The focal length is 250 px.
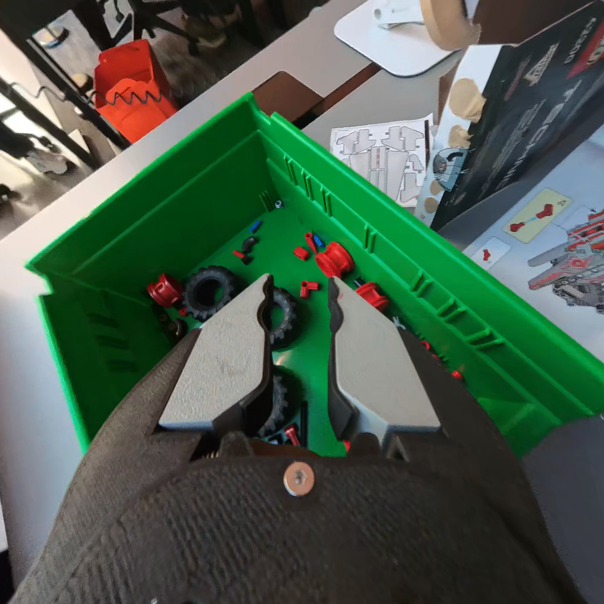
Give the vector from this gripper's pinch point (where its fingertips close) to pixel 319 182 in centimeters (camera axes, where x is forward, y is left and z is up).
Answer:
(3.3, -1.3, 7.2)

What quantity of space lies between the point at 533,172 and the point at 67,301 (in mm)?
410

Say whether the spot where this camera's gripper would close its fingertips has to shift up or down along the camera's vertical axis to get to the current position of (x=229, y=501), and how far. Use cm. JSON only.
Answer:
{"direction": "down", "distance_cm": 5.2}

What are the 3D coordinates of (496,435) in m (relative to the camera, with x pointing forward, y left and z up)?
(0.061, -0.047, -0.032)

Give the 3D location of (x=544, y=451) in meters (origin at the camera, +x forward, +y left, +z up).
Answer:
(0.174, -0.166, -0.102)

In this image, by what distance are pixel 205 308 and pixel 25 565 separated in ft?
0.875

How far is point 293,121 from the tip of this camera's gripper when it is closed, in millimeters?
272

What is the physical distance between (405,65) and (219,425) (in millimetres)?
426

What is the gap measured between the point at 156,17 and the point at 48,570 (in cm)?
246.3

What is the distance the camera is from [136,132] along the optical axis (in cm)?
128.5

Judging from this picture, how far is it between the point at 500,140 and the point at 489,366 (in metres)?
0.145

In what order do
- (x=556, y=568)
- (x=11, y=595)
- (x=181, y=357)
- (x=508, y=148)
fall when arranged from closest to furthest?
(x=556, y=568) → (x=181, y=357) → (x=508, y=148) → (x=11, y=595)

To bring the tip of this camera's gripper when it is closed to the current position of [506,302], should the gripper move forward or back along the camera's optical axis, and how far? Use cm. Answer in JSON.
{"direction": "back", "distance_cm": 3.7}

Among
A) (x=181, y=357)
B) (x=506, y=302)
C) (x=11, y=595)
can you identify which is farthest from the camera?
(x=11, y=595)

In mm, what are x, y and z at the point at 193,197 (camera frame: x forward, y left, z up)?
(222, 95, 92)

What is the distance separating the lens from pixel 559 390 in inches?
4.75

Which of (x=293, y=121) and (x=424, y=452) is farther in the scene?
(x=293, y=121)

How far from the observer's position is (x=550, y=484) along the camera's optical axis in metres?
0.168

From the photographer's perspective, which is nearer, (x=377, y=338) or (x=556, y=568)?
(x=556, y=568)

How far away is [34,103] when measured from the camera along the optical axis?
178.7cm

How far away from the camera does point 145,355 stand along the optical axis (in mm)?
212

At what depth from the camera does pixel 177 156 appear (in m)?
0.195

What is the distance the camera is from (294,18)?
1.496m

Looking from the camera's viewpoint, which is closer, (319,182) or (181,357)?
(181,357)

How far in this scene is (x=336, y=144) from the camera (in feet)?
0.964

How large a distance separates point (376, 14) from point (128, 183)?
0.382 m

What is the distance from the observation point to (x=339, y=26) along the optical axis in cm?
35.5
